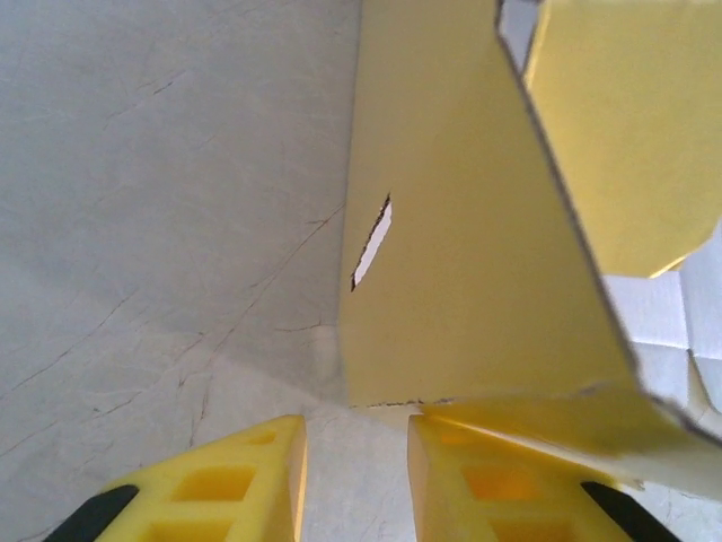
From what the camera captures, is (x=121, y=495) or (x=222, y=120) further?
(x=222, y=120)

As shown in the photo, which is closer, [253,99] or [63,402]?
[63,402]

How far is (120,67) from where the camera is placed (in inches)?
6.51

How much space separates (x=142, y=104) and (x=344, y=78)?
0.083 metres

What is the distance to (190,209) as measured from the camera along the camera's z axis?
0.157 meters

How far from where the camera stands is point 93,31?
167 mm

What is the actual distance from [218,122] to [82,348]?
93mm

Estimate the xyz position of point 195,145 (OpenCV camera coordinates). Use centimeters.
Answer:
(-5.9, -4.7, 16.5)

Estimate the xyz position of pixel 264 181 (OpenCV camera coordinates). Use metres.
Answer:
(-0.034, -0.035, 0.168)

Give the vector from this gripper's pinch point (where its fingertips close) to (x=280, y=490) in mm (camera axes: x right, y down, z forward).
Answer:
(-12, -3, -28)

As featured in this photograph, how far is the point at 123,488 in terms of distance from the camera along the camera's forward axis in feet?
0.207

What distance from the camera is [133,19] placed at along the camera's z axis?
0.566ft

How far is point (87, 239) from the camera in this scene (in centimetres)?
14.5

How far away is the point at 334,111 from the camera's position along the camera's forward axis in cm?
18.5

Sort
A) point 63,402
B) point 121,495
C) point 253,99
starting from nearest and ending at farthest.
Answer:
point 121,495 < point 63,402 < point 253,99

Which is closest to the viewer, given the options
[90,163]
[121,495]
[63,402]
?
[121,495]

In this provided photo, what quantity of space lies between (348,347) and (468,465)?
0.084 m

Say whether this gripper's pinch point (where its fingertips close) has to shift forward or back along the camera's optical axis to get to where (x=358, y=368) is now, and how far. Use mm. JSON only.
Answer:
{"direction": "forward", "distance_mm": 46}

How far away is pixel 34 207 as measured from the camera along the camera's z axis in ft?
0.470

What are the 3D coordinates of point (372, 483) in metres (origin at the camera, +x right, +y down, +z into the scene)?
(0.006, 0.071, 0.147)

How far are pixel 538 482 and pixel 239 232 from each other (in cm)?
12.5

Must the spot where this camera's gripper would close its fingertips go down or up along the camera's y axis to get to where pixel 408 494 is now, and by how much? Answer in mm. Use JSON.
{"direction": "down", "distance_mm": 40}

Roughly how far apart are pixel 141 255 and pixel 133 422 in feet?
0.176

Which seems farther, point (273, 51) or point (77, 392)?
point (273, 51)

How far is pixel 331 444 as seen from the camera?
0.484ft

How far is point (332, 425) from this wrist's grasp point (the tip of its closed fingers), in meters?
0.059

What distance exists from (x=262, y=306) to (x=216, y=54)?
0.346 feet
